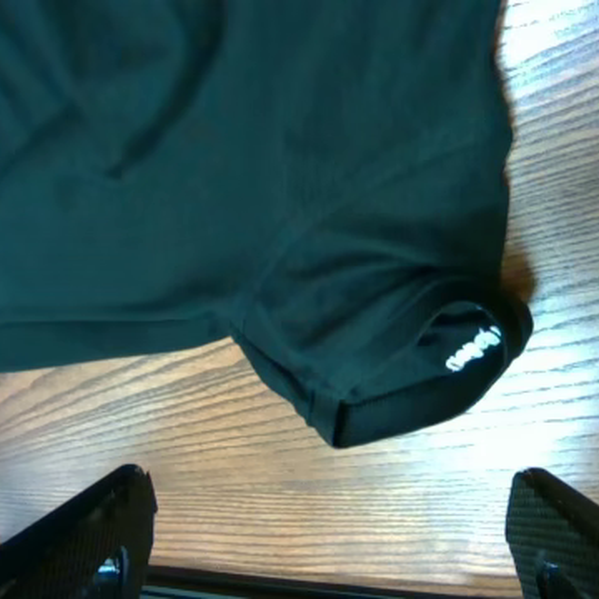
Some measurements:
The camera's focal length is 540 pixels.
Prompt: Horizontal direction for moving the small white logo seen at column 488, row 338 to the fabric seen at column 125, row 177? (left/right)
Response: Left

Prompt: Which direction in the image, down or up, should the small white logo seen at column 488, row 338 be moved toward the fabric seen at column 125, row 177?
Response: Up

